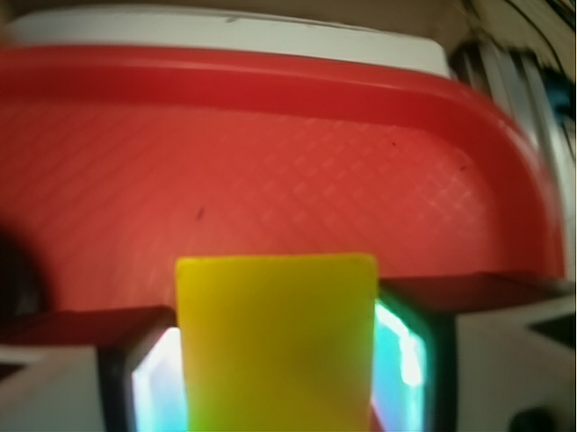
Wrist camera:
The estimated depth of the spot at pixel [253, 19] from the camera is 144 mm.
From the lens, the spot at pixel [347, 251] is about 110 mm away.
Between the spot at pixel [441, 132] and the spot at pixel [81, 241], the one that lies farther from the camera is the spot at pixel [441, 132].
